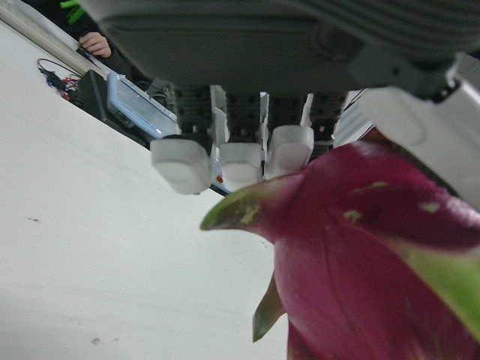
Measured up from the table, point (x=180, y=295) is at 0.0 cm.
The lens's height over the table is 26.1 cm.
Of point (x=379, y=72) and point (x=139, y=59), point (x=139, y=59) is lower.
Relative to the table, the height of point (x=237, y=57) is 26.1 cm.
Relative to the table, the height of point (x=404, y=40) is 28.6 cm.
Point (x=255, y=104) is 25.5 cm above the table.
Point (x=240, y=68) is 26.0 cm above the table.
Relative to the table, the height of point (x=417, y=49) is 28.7 cm.
